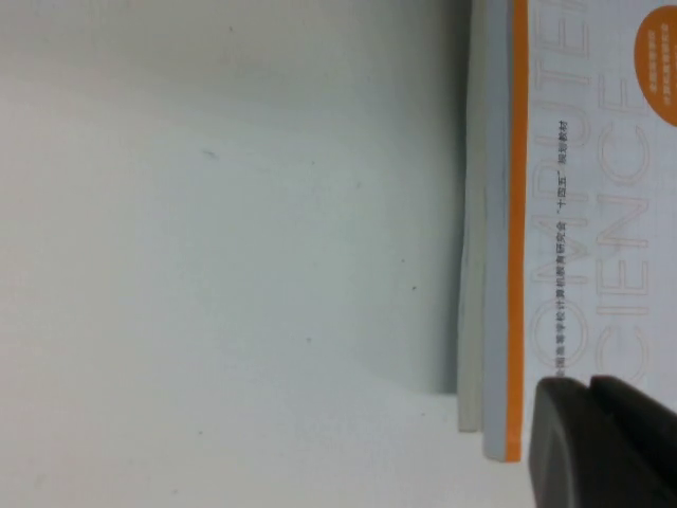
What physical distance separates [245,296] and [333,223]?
0.162 ft

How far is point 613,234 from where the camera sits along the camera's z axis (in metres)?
0.26

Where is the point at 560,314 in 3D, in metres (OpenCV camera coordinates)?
(0.087, 0.020, 0.249)

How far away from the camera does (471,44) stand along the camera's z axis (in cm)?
28.9

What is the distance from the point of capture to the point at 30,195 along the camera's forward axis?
0.751ft

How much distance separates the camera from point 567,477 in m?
0.09

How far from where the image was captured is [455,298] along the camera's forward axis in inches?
11.29

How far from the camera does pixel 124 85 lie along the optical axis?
24.7 centimetres

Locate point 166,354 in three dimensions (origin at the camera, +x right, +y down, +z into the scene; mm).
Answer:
(-62, 34, 239)

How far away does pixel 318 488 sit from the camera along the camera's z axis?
0.25m

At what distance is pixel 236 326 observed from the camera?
25.0 cm

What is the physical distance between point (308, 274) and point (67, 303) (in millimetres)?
91

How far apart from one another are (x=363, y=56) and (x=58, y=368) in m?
0.18

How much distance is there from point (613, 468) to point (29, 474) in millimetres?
199

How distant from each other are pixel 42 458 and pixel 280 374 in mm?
88

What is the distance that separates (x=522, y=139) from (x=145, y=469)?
188mm

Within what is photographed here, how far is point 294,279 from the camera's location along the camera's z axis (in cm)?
26.1

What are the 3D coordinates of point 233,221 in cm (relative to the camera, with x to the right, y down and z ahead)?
(-4.0, -1.6, 25.5)
